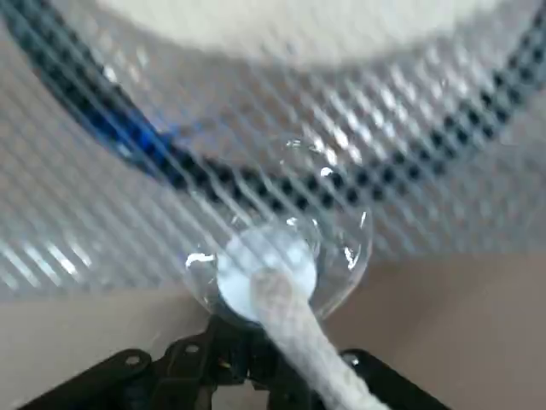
Operator: In this picture, how far from the camera is the spot at pixel x=177, y=324? (Unit: centimeters)
Robot: 17.6
Operator: Report the depth value at the spot at pixel x=384, y=259. (Unit: centimeters)
Robot: 17.1
Operator: What's the camera's distance to the spot at pixel x=111, y=375? (Unit: centimeters)
Robot: 9.1
Operator: Tell me how far into the scene the spot at pixel x=43, y=383 sits, measured from the camera. (Unit: centimeters)
Robot: 17.9
Operator: Checking: how far is the spot at pixel x=426, y=363 from my camera right now? (Unit: centimeters)
Robot: 17.8
Operator: Estimate how far from the lens the spot at pixel x=482, y=350 is. (Unit: centimeters)
Robot: 17.7
